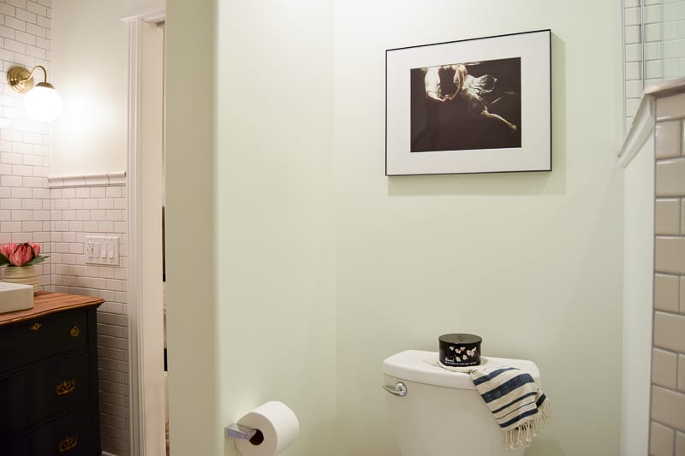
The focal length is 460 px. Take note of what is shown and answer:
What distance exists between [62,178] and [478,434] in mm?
2145

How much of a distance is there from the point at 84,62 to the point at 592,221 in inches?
90.5

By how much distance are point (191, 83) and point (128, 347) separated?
148cm

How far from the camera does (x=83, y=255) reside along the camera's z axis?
222 cm

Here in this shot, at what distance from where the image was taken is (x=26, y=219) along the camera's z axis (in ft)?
7.15

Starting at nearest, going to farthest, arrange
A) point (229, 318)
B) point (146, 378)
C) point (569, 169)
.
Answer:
point (229, 318) < point (569, 169) < point (146, 378)

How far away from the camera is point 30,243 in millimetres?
2180

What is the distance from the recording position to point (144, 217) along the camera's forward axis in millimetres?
2053

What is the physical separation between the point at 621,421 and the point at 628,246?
1.75 feet

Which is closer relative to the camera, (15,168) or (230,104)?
(230,104)

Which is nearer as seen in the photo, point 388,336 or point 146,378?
point 388,336

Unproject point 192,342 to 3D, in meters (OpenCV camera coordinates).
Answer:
(-0.36, 0.28, 1.11)

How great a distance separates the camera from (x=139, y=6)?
202cm

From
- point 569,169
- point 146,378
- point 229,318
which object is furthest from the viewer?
point 146,378

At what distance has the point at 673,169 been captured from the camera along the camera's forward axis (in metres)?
0.70

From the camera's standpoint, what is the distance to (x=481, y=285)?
1.53 m

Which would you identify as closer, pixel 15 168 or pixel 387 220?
pixel 387 220

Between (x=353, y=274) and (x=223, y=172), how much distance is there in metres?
0.75

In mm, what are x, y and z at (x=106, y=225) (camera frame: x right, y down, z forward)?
(-1102, -12, 2146)

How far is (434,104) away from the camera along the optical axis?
1.57m

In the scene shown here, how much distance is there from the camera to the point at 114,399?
2168mm

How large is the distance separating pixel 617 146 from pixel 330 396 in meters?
1.26

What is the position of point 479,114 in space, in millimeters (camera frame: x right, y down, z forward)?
(450, -375, 1515)
